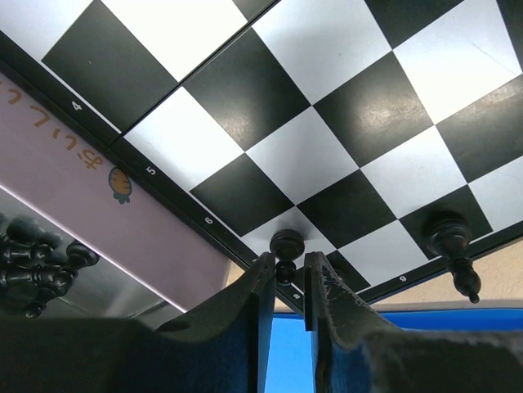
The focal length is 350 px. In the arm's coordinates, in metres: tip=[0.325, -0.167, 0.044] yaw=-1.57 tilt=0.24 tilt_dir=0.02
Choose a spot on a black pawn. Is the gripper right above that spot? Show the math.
Black pawn: pixel (287, 246)
Spot straight below the gripper: (295, 252)
Error right in the image ≈ -0.003 m
Error up in the image ≈ 0.001 m
Image right, in the arm's axes = (cos(yaw), sin(yaw)) = (cos(-1.57), sin(-1.57)) = (0.001, -1.000)
Image up, in the arm's axes = (-sin(yaw), cos(yaw)) = (1.000, 0.001)
Move = error right * image right + error up * image up = -0.003 * (0.001, -1.000) + 0.001 * (1.000, 0.001) = (0.001, 0.003) m
Goal = tip + move = (0.325, -0.167) + (0.001, 0.003) = (0.326, -0.164) m
Length of the move = sqrt(0.001^2 + 0.003^2) = 0.003 m
Lined up (within 0.02 m)? 0.003 < 0.02, so yes
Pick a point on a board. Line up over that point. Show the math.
Board: pixel (324, 118)
Spot straight below the gripper: (295, 252)
Error right in the image ≈ 0.011 m
Error up in the image ≈ 0.058 m
Image right, in the arm's axes = (cos(yaw), sin(yaw)) = (cos(-1.57), sin(-1.57)) = (0.001, -1.000)
Image up, in the arm's axes = (-sin(yaw), cos(yaw)) = (1.000, 0.001)
Move = error right * image right + error up * image up = 0.011 * (0.001, -1.000) + 0.058 * (1.000, 0.001) = (0.058, -0.011) m
Goal = tip + move = (0.325, -0.167) + (0.058, -0.011) = (0.383, -0.178) m
Length of the move = sqrt(0.058^2 + (-0.011)^2) = 0.059 m
Lined up before the move (within 0.02 m)? 0.059 >= 0.02, so no
